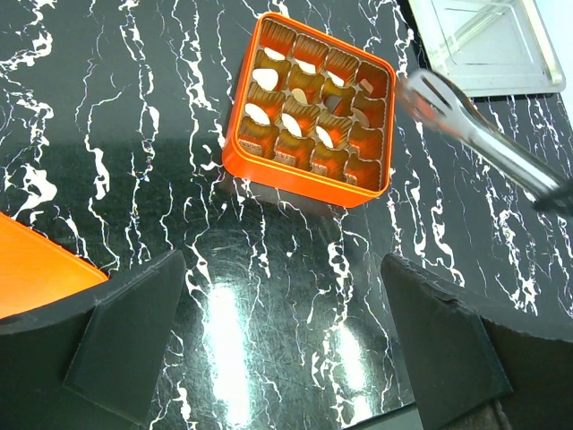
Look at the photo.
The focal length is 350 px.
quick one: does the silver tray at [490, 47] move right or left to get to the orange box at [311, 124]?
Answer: left
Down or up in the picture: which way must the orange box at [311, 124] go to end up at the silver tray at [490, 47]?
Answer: up
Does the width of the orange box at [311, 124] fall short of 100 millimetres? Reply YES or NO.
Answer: NO
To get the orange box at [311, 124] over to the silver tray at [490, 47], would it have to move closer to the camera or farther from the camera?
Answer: farther
